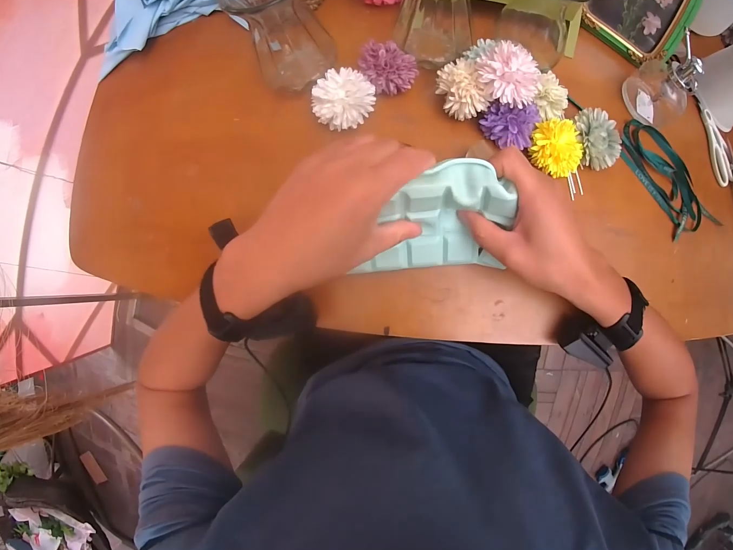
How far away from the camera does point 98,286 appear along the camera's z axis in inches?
43.40

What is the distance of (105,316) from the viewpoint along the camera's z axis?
1168 mm

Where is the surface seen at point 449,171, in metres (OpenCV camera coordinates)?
(0.059, -0.072, 0.224)

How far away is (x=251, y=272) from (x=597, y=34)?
0.556m

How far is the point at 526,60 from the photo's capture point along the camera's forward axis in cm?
23.5

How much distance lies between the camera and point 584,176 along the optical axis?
0.306 meters

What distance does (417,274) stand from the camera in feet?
1.036

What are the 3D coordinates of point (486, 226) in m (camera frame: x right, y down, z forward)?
(0.094, -0.037, 0.249)

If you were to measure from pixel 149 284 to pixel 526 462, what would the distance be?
1.515ft

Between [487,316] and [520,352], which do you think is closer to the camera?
[487,316]

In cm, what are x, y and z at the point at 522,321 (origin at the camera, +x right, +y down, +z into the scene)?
(16.1, 4.8, 31.7)

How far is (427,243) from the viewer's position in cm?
28.5

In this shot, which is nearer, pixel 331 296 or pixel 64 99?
pixel 331 296

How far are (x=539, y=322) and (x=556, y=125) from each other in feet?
0.654

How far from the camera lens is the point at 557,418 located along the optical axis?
1.039 meters

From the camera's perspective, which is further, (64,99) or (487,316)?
(64,99)

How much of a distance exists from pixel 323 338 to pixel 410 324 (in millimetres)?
253

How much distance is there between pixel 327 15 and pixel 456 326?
0.404m

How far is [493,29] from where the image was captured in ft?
0.880

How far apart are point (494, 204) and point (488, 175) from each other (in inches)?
0.91

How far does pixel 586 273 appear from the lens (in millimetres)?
226
